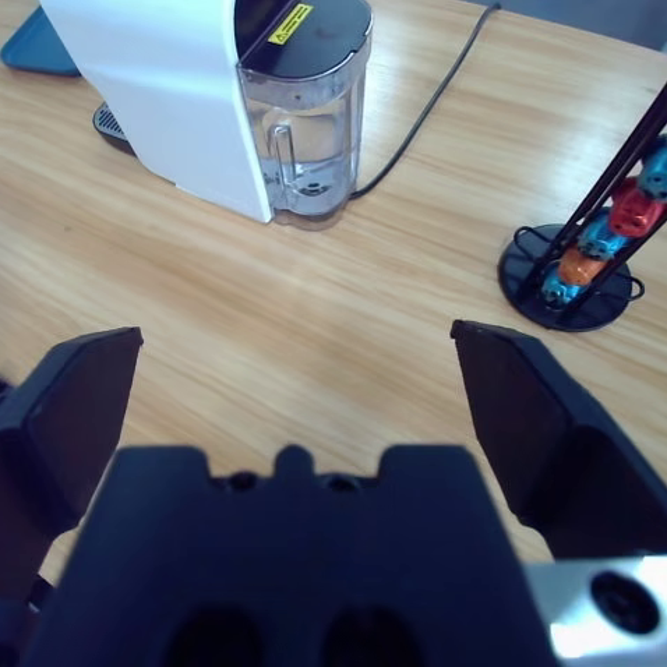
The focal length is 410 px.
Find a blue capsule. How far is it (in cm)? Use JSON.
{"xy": [599, 242], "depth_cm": 27.7}
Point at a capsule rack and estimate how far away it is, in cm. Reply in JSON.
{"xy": [525, 293], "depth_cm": 37.1}
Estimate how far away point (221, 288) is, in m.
0.419
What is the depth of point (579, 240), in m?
0.298
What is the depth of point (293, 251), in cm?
42.5
